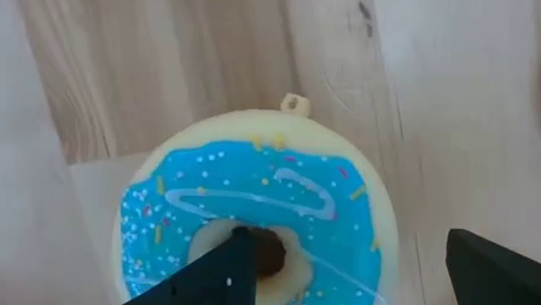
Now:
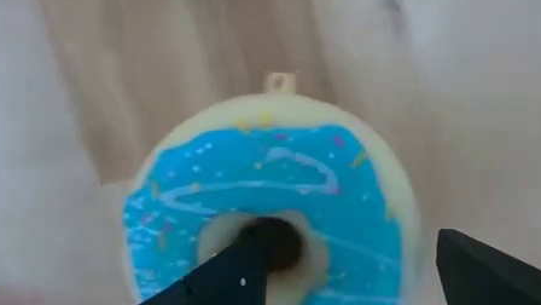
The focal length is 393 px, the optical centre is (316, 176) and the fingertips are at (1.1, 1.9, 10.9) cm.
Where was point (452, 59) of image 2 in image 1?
[417, 70]
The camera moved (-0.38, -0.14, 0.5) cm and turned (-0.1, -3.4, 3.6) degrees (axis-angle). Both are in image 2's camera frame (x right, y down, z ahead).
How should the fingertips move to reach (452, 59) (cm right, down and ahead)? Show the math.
In image 1: (417, 70)
Lens distortion: small
With the camera's turn undone = (417, 70) rotated by (0.1, 3.4, -3.6) degrees = (435, 60)
Disparity in x = 435 - 452 = -17 px
Pixels from centre = 435 - 316 = 119 px
Depth = (focal length * move right - pixels from centre * move ahead) / disparity = (393 * (-0.38) - 119 * 0.5) / (-17) = (-149.34 - 59.5) / (-17) = -208.84 / (-17) = 12.3 cm
Right of the camera = (x - centre x) * depth / focal length = (452 - 316) * 12.3 / 393 = 4.3 cm
Down from the camera = (y - centre y) * depth / focal length = (59 - 176) * 12.3 / 393 = -3.7 cm
From the fingertips = (right, down, depth) - fingertips = (4.3, -3.7, 12.3) - (1.1, 1.9, 10.9) = (3.2, -5.6, 1.4) cm
Is that point where the fingertips would close? no
